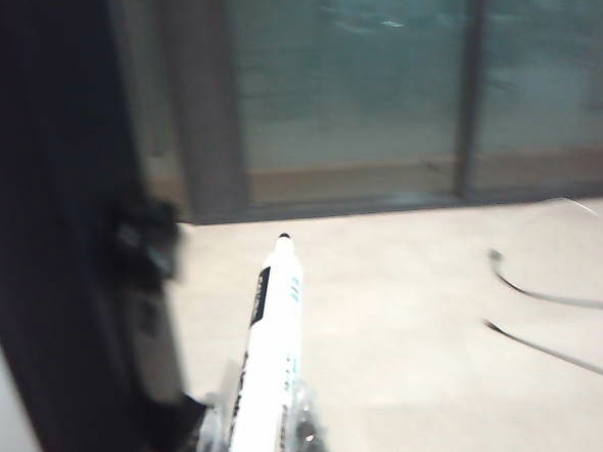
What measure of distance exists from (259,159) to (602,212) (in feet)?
5.290

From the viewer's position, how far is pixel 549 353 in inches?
52.85

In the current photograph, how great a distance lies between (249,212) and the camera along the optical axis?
218.6cm

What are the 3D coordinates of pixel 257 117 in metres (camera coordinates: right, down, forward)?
(-0.188, -0.468, 2.012)

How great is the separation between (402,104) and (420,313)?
940mm

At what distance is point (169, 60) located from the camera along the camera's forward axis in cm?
187.5

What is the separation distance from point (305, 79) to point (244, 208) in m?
0.638

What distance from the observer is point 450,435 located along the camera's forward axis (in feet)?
3.629

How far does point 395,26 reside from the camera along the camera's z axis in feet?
6.163

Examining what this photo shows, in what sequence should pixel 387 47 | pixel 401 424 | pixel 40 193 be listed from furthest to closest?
pixel 387 47 > pixel 401 424 > pixel 40 193

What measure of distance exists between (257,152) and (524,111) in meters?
1.183

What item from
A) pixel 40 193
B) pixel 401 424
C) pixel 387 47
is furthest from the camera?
pixel 387 47

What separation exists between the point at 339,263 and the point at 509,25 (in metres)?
1.178

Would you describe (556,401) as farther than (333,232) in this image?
No

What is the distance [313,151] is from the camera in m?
2.090

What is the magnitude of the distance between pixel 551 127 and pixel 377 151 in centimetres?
78.0

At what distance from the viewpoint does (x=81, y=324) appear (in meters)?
0.095

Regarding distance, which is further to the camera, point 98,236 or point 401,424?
point 401,424

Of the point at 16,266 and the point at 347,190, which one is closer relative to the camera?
the point at 16,266

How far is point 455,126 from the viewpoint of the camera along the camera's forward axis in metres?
2.070

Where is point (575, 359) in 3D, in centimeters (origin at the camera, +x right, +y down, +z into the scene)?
(77.1, 37.5, 131.5)

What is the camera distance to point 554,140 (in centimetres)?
213.5

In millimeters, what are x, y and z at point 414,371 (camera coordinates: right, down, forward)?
(317, 407, 1303)
